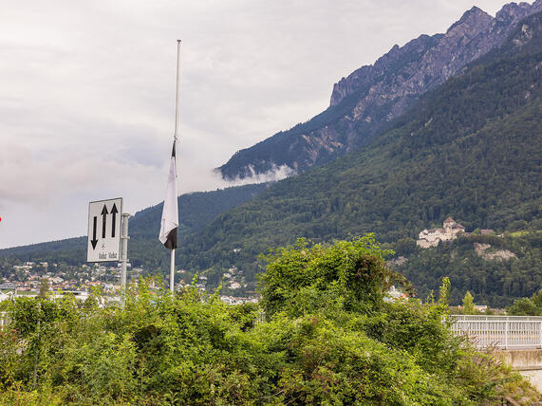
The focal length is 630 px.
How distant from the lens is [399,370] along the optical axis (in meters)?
11.0

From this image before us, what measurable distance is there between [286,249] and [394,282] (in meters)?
2.54

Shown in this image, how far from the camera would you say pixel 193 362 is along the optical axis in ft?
32.3

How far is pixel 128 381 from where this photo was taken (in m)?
9.13

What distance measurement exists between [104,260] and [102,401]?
3092 millimetres

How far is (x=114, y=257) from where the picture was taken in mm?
11029

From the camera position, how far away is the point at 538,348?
20348 millimetres

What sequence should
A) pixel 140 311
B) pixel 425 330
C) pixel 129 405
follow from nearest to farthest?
pixel 129 405 < pixel 140 311 < pixel 425 330

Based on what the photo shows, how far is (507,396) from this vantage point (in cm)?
1557

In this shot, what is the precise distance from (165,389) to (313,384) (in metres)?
2.38

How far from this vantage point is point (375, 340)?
502 inches

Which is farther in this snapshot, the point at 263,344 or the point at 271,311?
the point at 271,311

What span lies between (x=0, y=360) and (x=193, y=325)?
10.0 feet

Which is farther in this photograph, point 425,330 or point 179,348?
point 425,330

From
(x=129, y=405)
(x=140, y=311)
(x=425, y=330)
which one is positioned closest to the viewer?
(x=129, y=405)

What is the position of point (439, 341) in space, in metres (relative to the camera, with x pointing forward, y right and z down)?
(13.22, 3.51, 2.90)

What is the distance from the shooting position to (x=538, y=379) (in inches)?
752

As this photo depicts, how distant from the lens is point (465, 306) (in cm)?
6206

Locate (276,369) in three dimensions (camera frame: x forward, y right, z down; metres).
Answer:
(10.74, 0.10, 2.85)

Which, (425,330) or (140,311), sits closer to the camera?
(140,311)

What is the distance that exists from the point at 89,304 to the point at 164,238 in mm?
3666

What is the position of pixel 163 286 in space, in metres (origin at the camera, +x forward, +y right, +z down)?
(11.20, -1.92, 1.49)

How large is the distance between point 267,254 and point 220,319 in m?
4.85
